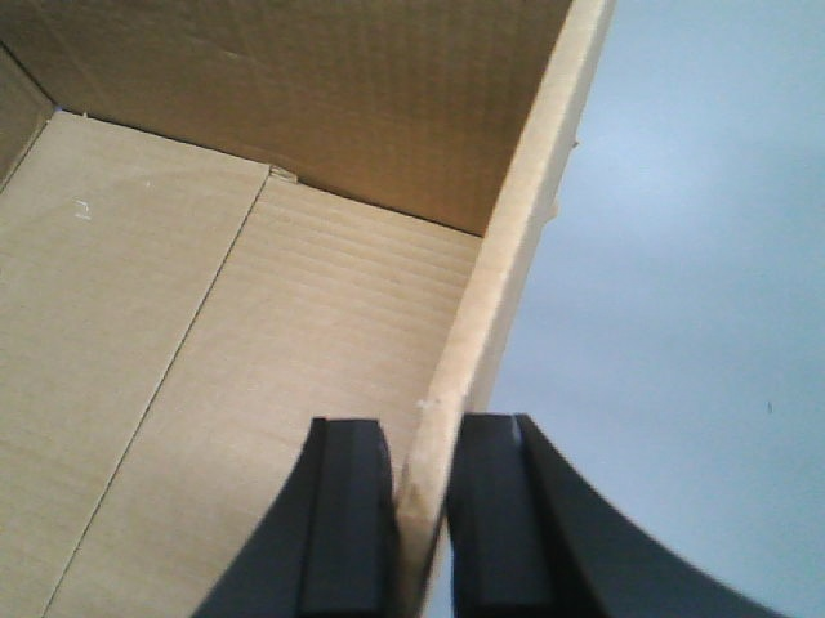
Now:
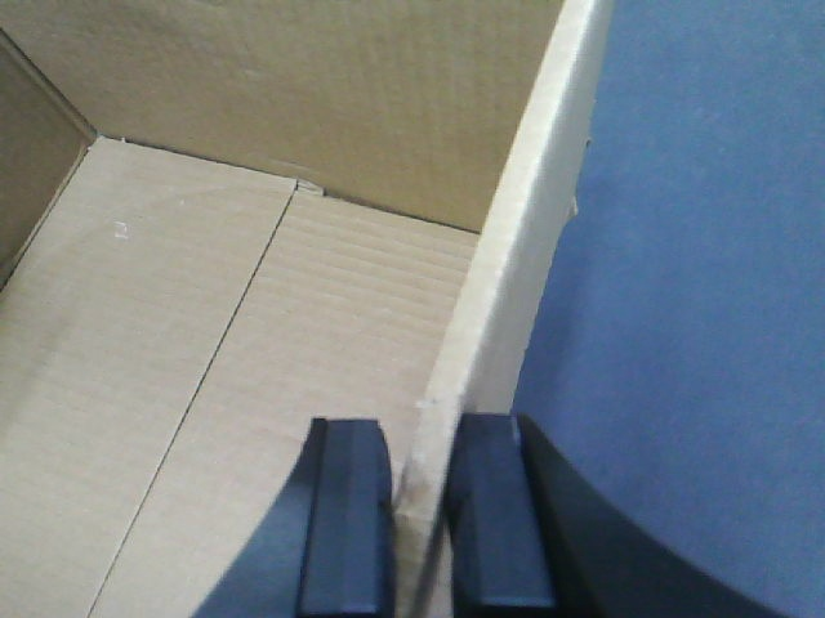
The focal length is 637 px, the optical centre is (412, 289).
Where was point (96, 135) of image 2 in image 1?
[55, 109]
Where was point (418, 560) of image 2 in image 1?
moved
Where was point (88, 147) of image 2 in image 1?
[46, 120]
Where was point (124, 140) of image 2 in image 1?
[86, 116]
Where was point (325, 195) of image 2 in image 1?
[299, 182]
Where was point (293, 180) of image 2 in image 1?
[266, 166]
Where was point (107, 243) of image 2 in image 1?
[64, 224]
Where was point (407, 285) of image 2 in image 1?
[385, 280]
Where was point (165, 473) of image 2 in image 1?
[126, 470]
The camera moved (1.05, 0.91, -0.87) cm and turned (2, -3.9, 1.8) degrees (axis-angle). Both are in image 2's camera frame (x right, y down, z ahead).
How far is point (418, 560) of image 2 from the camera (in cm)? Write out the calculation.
In image 1: it moved, so can't triangulate
Estimated depth ≈ 9.6 cm
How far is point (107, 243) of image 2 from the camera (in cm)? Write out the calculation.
In image 1: (64, 224)
Lens distortion: small
Corrected for the turn = (64, 224) rotated by (-2, 3.9, -1.8) degrees = (118, 258)
Disparity in y = 258 - 243 = 15 px
Pixels from centre = 258 - 289 = -31 px
Depth = (focal length × move down - pixels from centre × move ahead) / disparity = (637 × 0.91 - (-31) × (-0.87)) / 15 = (579.67 - 26.97) / 15 = 552.7 / 15 = 36.8 cm
